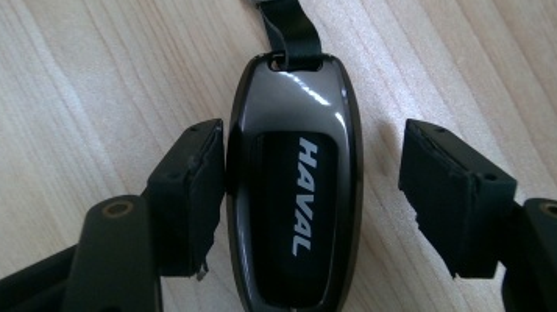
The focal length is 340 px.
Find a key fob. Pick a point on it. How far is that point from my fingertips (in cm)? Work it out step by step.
Where the fingertips would meet: at (311, 144), depth: about 11.2 cm
Key fob: at (294, 159), depth: about 9.8 cm
Forward = object depth - fingertip depth = 9.8 - 11.2 = -1.4 cm
Right of the fingertips: about -0.6 cm
Down from the fingertips: about 0.4 cm
Distance = sqrt(forward^2 + right^2 + down^2) = sqrt((-1.4)^2 + (-0.6)^2 + 0.4^2) = 1.6 cm
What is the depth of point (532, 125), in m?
0.112
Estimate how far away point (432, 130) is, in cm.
8.6
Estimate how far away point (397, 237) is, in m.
0.115
